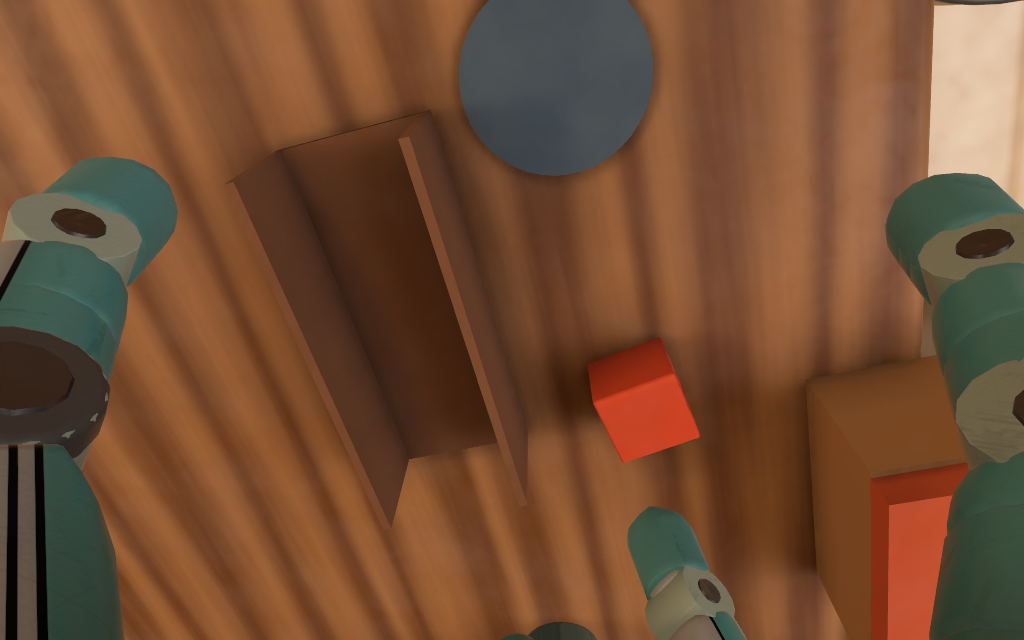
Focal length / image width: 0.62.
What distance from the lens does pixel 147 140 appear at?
0.36 m

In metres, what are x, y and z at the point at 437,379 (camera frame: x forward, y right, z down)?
(0.420, -0.048, 0.039)

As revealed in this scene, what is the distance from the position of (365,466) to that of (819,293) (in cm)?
28.9

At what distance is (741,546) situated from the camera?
19.20 inches

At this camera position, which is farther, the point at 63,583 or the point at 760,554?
the point at 760,554

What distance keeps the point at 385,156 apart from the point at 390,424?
17.6 centimetres

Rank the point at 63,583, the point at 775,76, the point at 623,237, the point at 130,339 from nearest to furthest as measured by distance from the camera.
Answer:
1. the point at 63,583
2. the point at 775,76
3. the point at 623,237
4. the point at 130,339

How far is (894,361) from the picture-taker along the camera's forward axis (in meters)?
0.41

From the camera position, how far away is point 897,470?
1.109 ft

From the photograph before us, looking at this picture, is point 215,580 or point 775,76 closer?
point 775,76

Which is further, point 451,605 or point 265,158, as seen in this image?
point 451,605

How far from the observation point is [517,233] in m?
0.38

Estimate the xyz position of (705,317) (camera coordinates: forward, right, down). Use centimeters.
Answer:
(40.0, 12.0, -0.2)

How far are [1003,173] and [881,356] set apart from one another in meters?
0.94

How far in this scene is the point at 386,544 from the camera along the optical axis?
0.50 metres

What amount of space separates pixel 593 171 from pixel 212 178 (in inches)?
8.49

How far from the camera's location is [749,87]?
13.32 inches

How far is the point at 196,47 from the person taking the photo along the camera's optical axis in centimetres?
33.6

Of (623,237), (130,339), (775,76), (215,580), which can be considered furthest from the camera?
(215,580)

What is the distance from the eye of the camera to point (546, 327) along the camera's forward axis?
1.334 ft

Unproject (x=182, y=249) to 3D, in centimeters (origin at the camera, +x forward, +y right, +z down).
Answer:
(38.9, -19.8, -4.2)

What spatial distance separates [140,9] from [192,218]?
11.0cm

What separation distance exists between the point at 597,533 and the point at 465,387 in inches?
6.38
